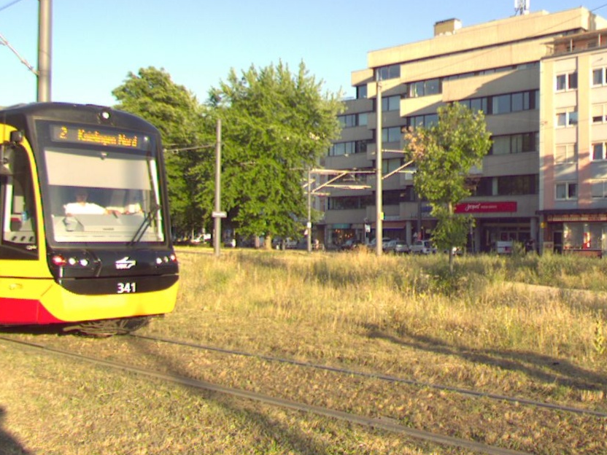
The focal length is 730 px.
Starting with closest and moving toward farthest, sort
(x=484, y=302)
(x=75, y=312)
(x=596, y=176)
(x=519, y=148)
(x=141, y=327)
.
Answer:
(x=75, y=312)
(x=141, y=327)
(x=484, y=302)
(x=596, y=176)
(x=519, y=148)

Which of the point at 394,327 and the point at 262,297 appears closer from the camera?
the point at 394,327

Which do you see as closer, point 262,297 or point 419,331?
point 419,331

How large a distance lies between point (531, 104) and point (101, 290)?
62.1m

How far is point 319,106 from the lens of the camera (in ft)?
205

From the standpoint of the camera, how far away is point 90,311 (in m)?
10.8

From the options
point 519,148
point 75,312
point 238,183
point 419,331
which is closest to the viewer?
point 75,312

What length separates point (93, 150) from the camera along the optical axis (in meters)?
11.4

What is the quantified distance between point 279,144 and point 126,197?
46906mm

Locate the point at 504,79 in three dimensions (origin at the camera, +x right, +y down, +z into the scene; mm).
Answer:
(19462, -13887, 68180)

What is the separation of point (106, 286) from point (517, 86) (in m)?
62.3

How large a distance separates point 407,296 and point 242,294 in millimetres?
4739

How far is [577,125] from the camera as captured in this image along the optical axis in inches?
2217

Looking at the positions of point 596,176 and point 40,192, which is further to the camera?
point 596,176

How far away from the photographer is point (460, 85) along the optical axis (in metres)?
72.0

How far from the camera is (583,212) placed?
5490cm

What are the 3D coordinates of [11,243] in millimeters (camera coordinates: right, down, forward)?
(-4073, 213, 10955)

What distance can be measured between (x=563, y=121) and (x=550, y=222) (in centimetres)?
814

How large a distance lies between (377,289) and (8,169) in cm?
890

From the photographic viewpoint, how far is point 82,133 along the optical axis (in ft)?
37.5

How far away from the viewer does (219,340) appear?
35.7ft

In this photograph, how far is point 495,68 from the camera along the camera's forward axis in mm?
74455

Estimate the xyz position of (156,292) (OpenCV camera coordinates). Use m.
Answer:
(-2.21, 0.96, 11.57)
